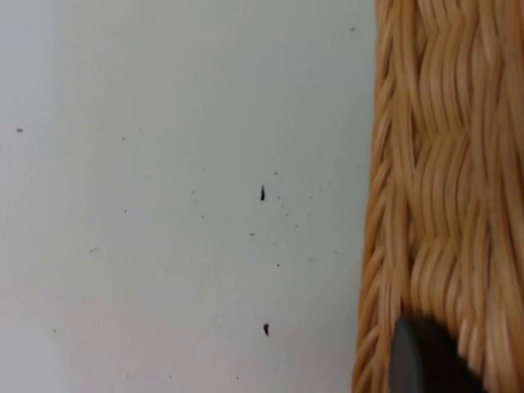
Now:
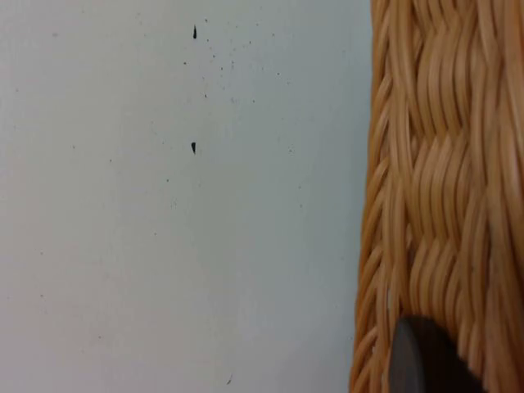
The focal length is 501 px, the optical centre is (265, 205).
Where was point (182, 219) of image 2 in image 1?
out of view
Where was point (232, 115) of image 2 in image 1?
[312, 281]
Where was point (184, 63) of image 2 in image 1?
[251, 234]
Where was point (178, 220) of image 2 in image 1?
out of view
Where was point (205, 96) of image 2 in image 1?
[279, 267]
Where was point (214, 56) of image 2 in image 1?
[286, 214]
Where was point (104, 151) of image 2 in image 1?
[163, 374]
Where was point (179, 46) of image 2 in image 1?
[244, 214]
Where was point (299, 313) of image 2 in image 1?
out of view
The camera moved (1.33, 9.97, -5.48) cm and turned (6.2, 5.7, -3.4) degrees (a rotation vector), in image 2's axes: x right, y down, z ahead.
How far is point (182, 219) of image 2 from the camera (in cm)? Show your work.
Same point in image 1: out of view, so can't triangulate
Depth by eye ≈ 24.1 cm
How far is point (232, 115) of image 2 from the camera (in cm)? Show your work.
Same point in image 1: (312, 281)
Lens distortion: small
Corrected for the turn = (312, 281) rotated by (-6.2, -5.7, 3.4) degrees = (256, 338)
Parallax in y = 338 - 115 = 223 px
Pixels from centre = 338 - 205 = 133 px
Depth = (focal length × move down - pixels from centre × move ahead) / parallax = (501 × 9.97 - 133 × (-5.48)) / 223 = (4994.97 - (-728.84)) / 223 = 5723.81 / 223 = 25.7 cm
